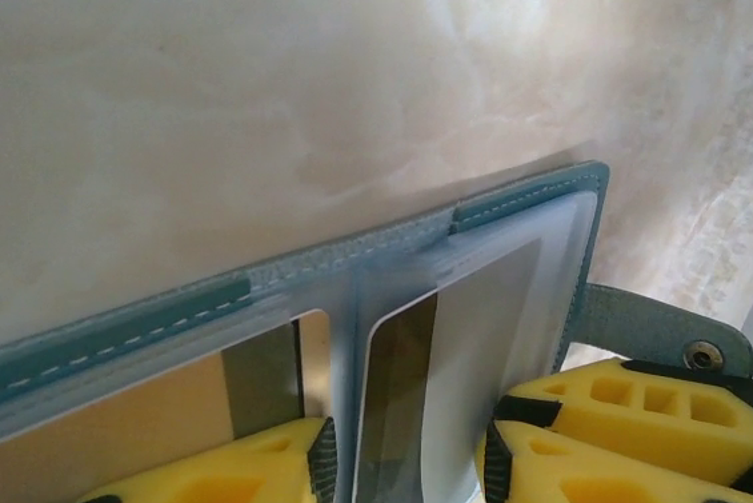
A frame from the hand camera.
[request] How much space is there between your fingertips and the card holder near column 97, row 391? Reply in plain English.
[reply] The distance separating the card holder near column 97, row 391 from the fingertips is 0.052 meters.
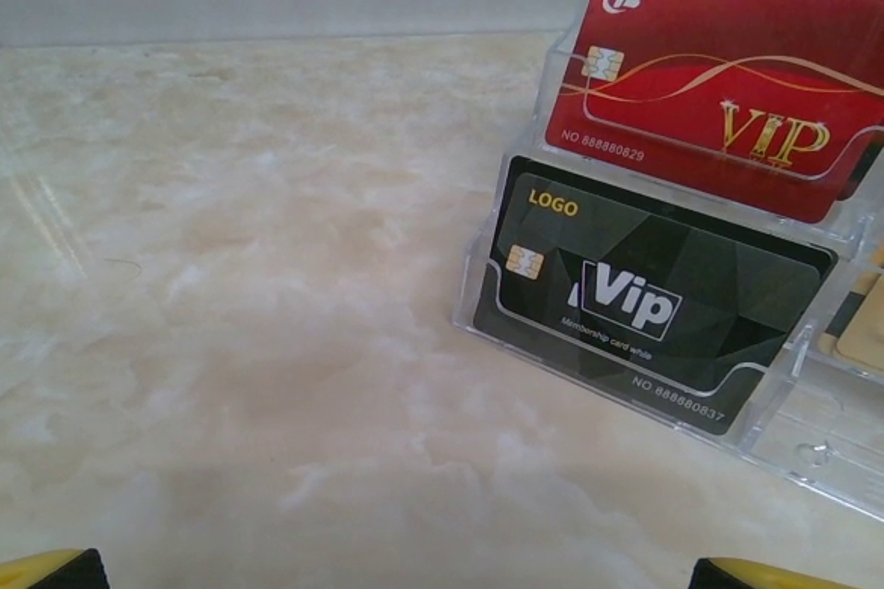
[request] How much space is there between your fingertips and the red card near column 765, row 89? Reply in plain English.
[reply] The distance separating the red card near column 765, row 89 from the fingertips is 0.160 meters.
